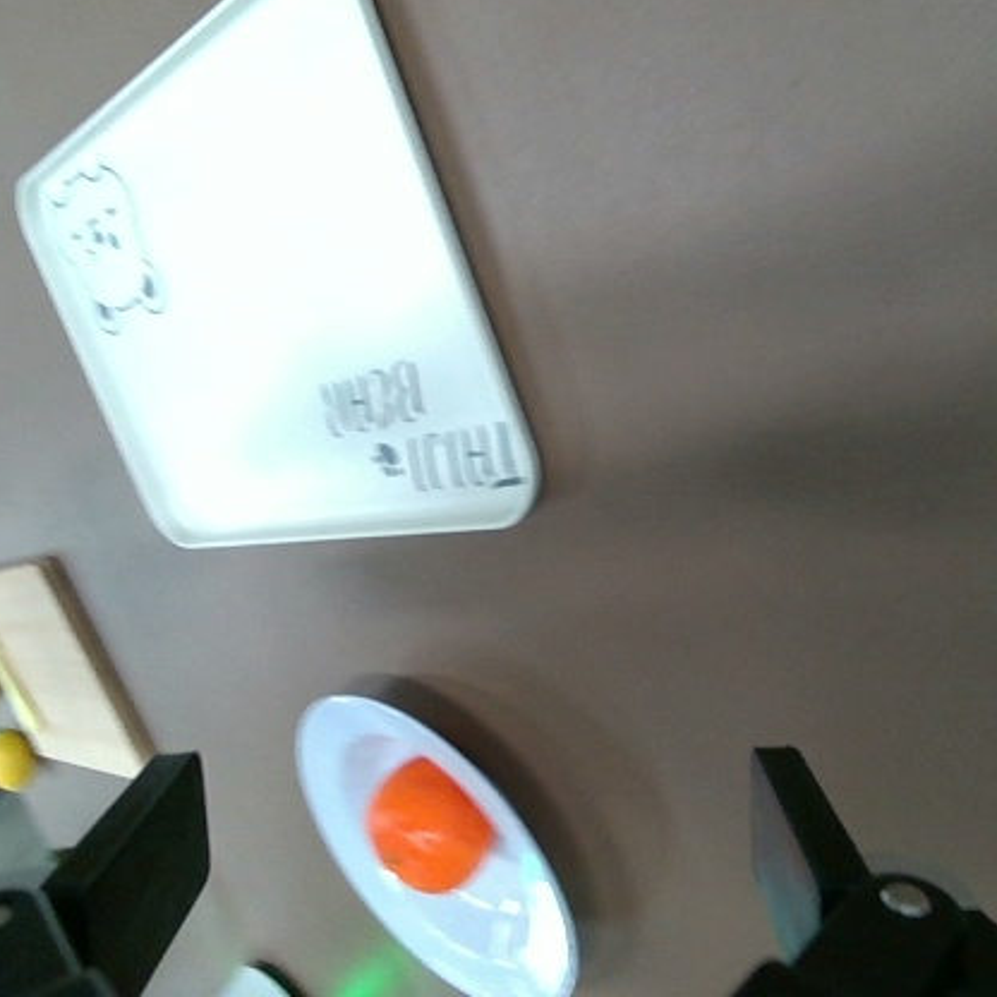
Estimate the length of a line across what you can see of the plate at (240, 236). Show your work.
Physical size ≈ 26.9 cm
Edge pixels: (172, 46), (350, 535)
Apparent size = √((350 - 172)² + (535 - 46)²) = 520 px
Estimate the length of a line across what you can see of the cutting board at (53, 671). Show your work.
Physical size ≈ 24.1 cm
Edge pixels: (0, 568), (105, 770)
Apparent size = √((105 - 0)² + (770 - 568)²) = 228 px
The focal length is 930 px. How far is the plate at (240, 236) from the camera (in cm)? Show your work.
Distance from the camera = focal length · physical size / apparent size = 930 · 26.9 / 520 = 48.1 cm
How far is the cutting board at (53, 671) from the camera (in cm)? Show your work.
Distance from the camera = focal length · physical size / apparent size = 930 · 24.1 / 228 = 98.3 cm
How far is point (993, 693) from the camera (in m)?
0.32
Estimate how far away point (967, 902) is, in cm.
35.8
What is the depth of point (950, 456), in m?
0.30
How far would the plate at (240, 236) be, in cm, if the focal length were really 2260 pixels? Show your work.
Distance from the camera = focal length · physical size / apparent size = 2260 · 26.9 / 520 = 116.9 cm
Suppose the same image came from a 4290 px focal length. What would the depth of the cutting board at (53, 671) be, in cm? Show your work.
Distance from the camera = focal length · physical size / apparent size = 4290 · 24.1 / 228 = 453.5 cm
